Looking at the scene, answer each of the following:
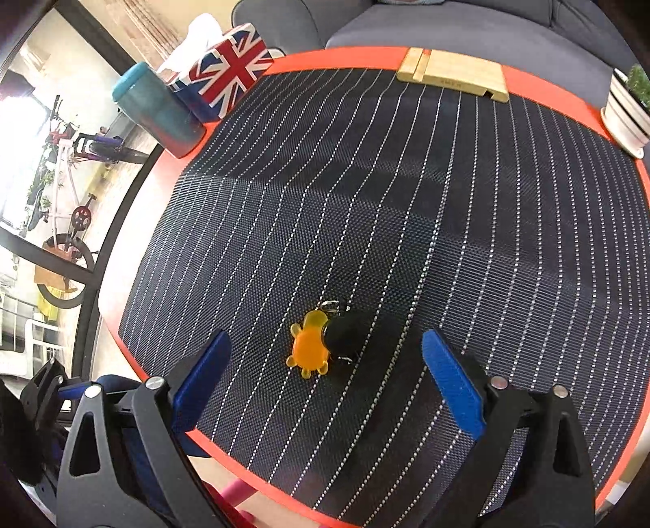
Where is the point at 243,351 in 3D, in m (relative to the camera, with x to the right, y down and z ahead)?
(-0.062, 0.067, 0.175)

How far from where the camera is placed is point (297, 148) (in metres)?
0.224

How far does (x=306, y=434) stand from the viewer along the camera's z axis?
0.141 m

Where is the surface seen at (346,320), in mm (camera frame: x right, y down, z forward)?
(14, 36, 156)

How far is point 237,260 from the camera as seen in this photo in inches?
7.96

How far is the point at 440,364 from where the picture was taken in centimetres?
8.9

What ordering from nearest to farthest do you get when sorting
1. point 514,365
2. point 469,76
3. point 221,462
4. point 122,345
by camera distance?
point 514,365
point 221,462
point 469,76
point 122,345

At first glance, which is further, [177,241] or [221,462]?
[177,241]

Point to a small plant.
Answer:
(628, 114)

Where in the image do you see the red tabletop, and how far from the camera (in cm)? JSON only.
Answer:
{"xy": [358, 55], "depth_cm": 26.3}

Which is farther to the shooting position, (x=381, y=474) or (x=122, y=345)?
(x=122, y=345)

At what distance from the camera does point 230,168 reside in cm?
24.0

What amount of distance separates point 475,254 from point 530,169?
105 mm

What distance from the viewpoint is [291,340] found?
0.545 feet

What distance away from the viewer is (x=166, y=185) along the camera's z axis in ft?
0.948

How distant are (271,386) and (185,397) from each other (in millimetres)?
106

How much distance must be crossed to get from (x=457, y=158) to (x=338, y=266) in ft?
0.436

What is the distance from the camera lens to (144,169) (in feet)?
3.559

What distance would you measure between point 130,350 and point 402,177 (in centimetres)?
33.9
